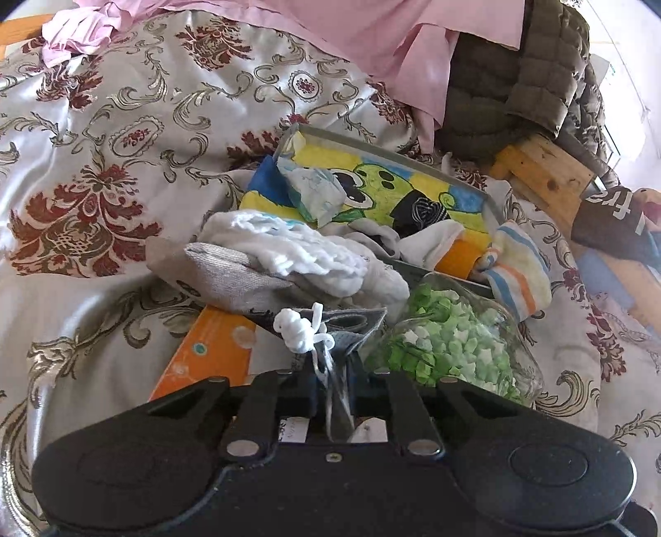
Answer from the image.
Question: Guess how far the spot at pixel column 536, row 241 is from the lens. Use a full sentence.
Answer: The image puts the spot at pixel column 536, row 241 at a depth of 41.4 centimetres.

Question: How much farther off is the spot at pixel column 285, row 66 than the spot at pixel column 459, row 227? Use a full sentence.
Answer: Compared with the spot at pixel column 459, row 227, the spot at pixel column 285, row 66 is farther from the lens by 14.7 centimetres.

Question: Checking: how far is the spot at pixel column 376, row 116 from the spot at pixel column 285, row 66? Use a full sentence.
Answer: The spot at pixel column 285, row 66 lies at a distance from the spot at pixel column 376, row 116 of about 19.1 centimetres.

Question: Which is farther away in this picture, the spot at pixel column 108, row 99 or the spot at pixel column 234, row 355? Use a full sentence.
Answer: In terms of distance to the camera, between the spot at pixel column 108, row 99 and the spot at pixel column 234, row 355 the larger belongs to the spot at pixel column 108, row 99.

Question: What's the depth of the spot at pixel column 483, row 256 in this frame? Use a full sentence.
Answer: From where the picture was taken, the spot at pixel column 483, row 256 is about 31.4 centimetres away.

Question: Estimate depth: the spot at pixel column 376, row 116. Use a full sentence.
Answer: The camera is separated from the spot at pixel column 376, row 116 by 50.5 centimetres.

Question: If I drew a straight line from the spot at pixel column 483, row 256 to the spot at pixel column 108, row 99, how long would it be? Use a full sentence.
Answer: The spot at pixel column 108, row 99 lies at a distance from the spot at pixel column 483, row 256 of about 51.6 centimetres.

